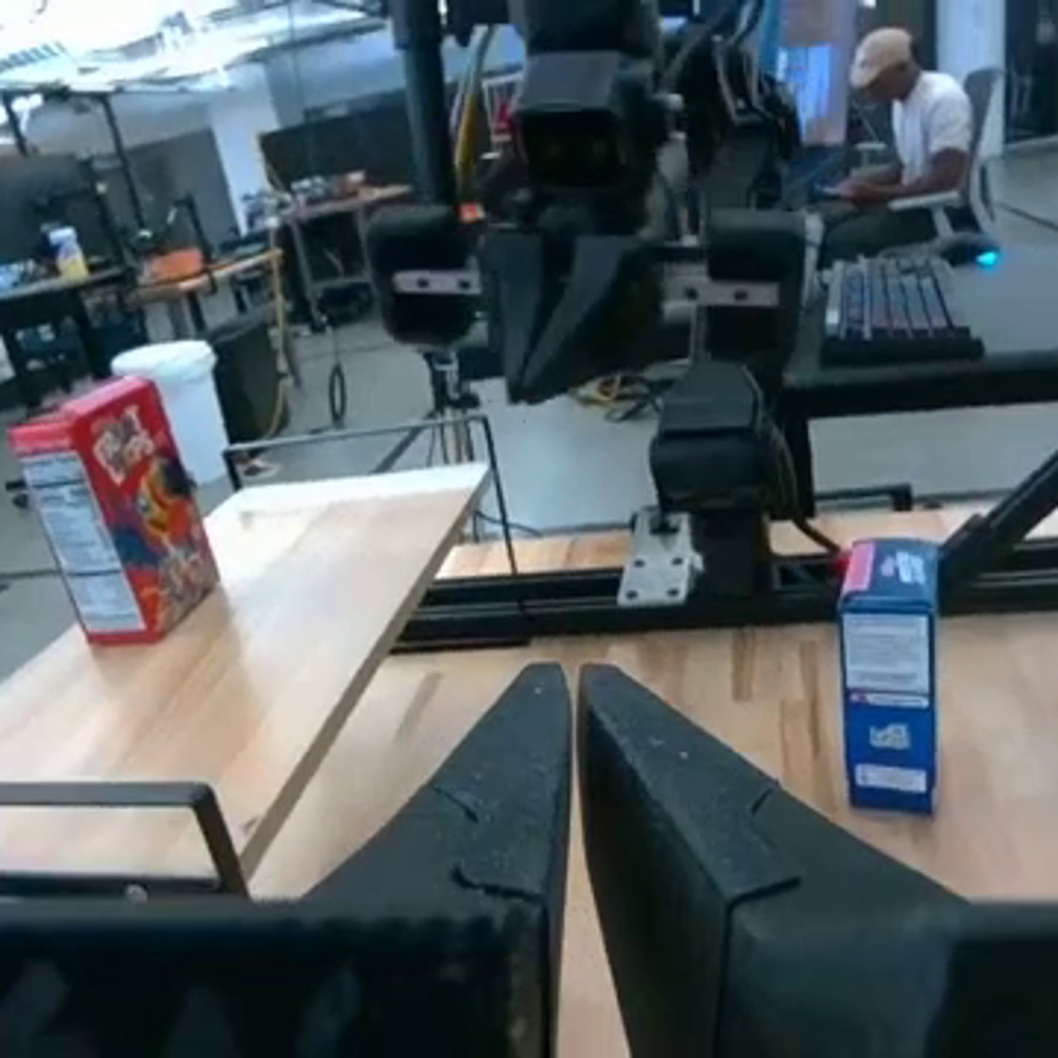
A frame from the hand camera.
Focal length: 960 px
1. How long is the blue box seen at (891,583) in reality? Answer in inches. A rough figure will do. Answer in JSON.
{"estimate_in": 5}
2. The red box seen at (107,480) — how wide is it in reality? Answer in inches. A rough figure will do. Answer in JSON.
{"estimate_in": 3}
3. If you measured the red box seen at (107,480) with a tape, what would you get along its longest side? Answer in inches. A rough figure will do. Answer in JSON.
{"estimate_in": 5}
4. Can you measure the blue box seen at (891,583) to the red box seen at (107,480)? Answer in inches. A rough figure will do. Answer in JSON.
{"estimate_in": 15}
